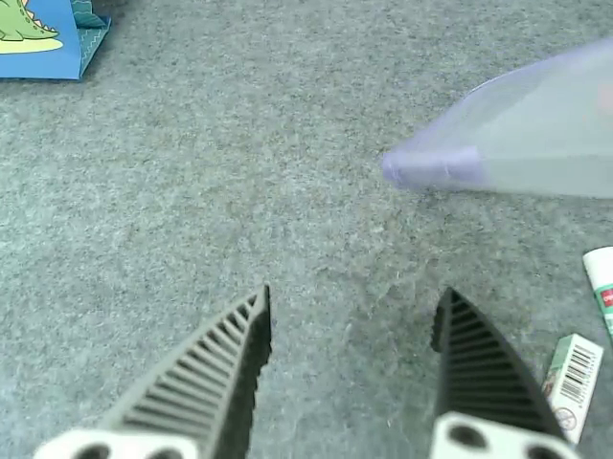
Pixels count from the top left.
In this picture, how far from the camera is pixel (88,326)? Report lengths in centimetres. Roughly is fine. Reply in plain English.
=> I'd estimate 27 cm.
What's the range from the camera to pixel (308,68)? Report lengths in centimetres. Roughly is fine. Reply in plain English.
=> About 35 cm.
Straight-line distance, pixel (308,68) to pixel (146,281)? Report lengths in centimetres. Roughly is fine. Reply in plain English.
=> They're about 21 cm apart.
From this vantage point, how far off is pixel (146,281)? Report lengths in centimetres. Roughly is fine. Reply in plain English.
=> It's 28 cm away.
